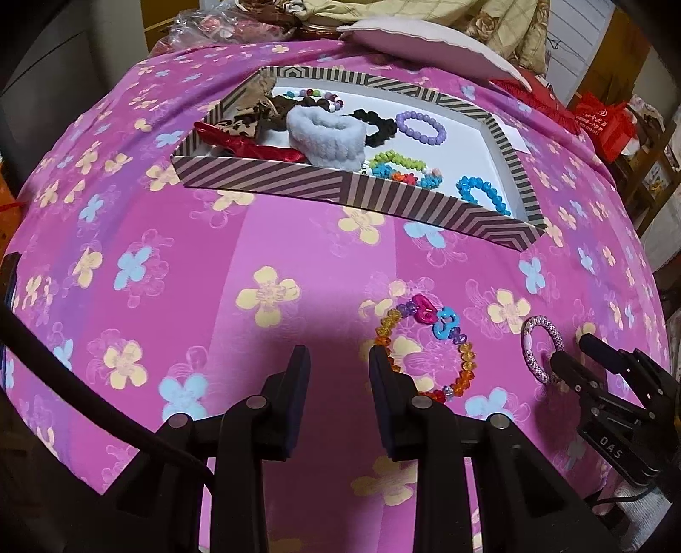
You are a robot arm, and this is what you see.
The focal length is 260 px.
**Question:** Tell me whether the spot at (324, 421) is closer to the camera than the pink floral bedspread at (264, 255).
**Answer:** yes

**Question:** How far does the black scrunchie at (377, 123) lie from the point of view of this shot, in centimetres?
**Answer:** around 25.6 centimetres

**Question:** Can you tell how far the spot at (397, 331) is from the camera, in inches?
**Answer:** around 6.5 inches

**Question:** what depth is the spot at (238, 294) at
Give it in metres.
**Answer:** around 0.164 metres

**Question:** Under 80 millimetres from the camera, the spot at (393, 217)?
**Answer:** no

